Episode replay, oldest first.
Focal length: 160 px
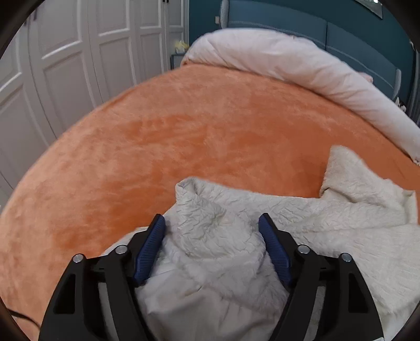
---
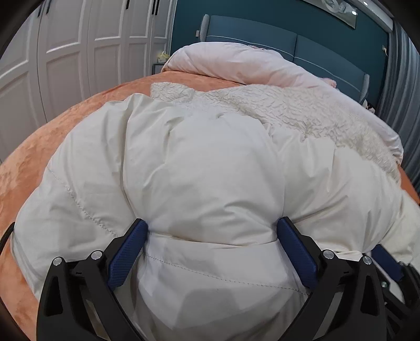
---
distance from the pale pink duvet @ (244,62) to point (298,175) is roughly 815 millimetres
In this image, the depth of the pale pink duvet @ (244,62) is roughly 665 millimetres.
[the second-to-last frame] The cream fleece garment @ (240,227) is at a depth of 115 millimetres.
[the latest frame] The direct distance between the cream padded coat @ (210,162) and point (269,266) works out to 75 millimetres.
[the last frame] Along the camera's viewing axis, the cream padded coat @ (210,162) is 104 millimetres out.
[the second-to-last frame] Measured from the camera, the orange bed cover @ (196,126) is 259 millimetres away.
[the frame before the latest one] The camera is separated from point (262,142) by 238 millimetres.
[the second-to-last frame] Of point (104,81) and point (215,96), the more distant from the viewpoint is point (104,81).
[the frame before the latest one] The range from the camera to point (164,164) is 197 millimetres.
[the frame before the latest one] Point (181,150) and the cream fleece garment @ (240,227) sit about 139 millimetres from each other.
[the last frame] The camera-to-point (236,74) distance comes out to 715 millimetres.
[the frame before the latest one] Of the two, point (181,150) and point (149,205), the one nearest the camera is point (149,205).
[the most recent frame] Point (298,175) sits 101 millimetres from the camera.
